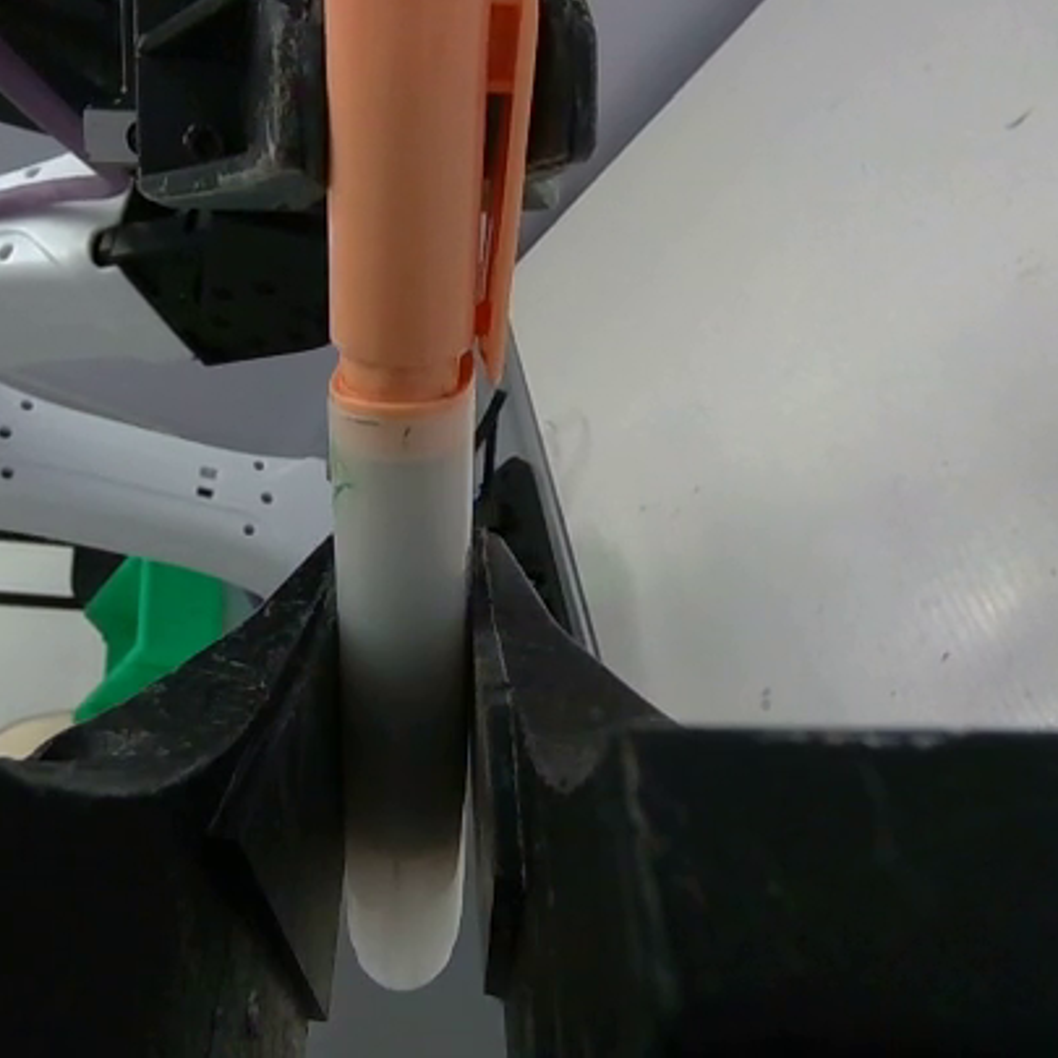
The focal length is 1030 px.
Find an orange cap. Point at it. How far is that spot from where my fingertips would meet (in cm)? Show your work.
Where the fingertips would meet: at (414, 553), depth ≈ 14.9 cm
Orange cap: at (427, 40), depth ≈ 8.5 cm
Ahead = object depth - fingertip depth = 8.5 - 14.9 = -6.4 cm
Right of the fingertips ≈ 0.3 cm
Down from the fingertips ≈ -5.0 cm
Distance = √(ahead² + right² + down²) = √((-6.4)² + 0.3² + (-5.0)²) = 8.1 cm
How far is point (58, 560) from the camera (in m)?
2.061
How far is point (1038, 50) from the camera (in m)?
0.461
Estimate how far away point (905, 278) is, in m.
0.476
